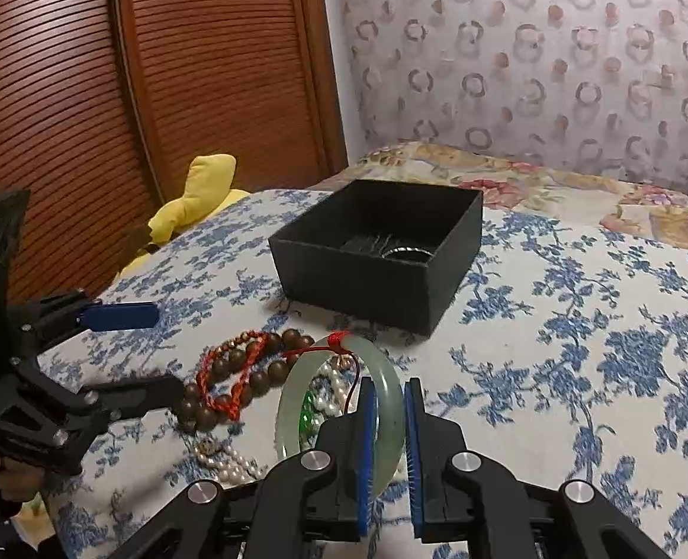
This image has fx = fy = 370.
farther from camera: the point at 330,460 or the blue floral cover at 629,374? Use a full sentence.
Ranking the point at 330,460 and the blue floral cover at 629,374 by depth, the farther comes out as the blue floral cover at 629,374.
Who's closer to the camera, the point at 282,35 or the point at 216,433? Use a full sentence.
Between the point at 216,433 and the point at 282,35, the nearer to the camera turns out to be the point at 216,433.
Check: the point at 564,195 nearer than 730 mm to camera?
nope
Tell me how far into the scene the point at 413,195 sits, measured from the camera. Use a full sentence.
The camera sees the point at 413,195 at a depth of 323 mm.
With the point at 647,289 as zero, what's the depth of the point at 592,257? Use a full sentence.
Depth-wise, the point at 592,257 exceeds the point at 647,289 by 49 mm.
